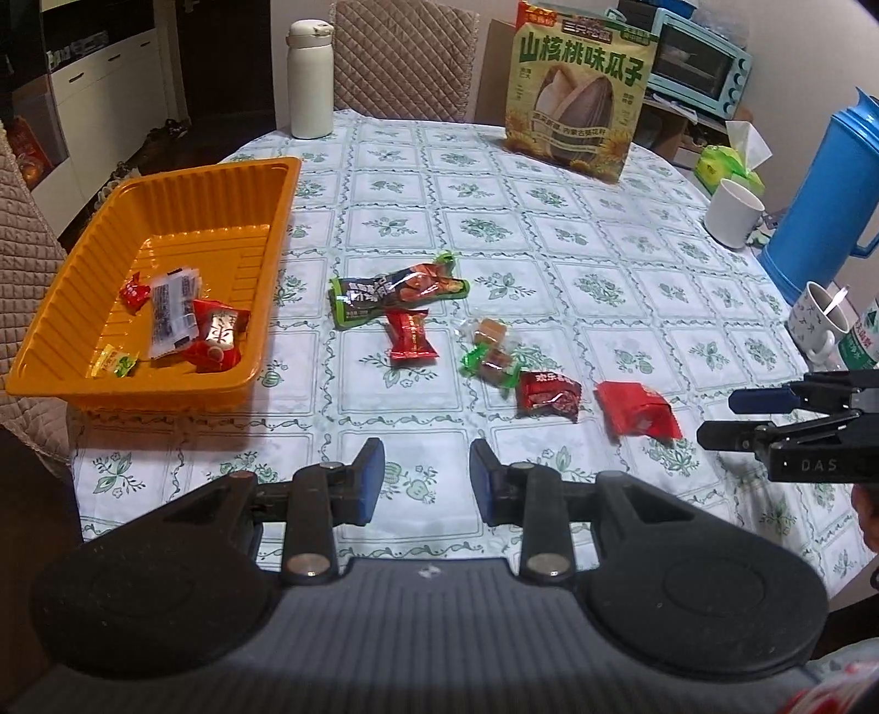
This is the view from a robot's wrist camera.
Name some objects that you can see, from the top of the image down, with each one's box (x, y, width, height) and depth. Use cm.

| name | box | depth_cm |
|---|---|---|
| yellow snack bag | [505, 0, 153, 182] | 44.1 |
| white thermos bottle | [287, 20, 46, 119] | 44.5 |
| green tissue pack | [694, 146, 71, 51] | 59.9 |
| orange plastic basket | [6, 158, 295, 253] | 37.7 |
| white mug | [703, 178, 61, 71] | 44.6 |
| green snack packet | [330, 252, 139, 76] | 30.8 |
| white snack packet | [148, 268, 52, 91] | 28.6 |
| red candy packet | [119, 271, 32, 42] | 29.3 |
| red candy packet | [182, 299, 68, 72] | 25.7 |
| red candy packet | [386, 309, 52, 53] | 29.5 |
| green snack packet | [461, 343, 60, 46] | 28.6 |
| yellow snack bag | [90, 344, 48, 34] | 25.2 |
| red candy packet | [516, 371, 66, 52] | 27.8 |
| red candy packet | [596, 381, 86, 60] | 26.2 |

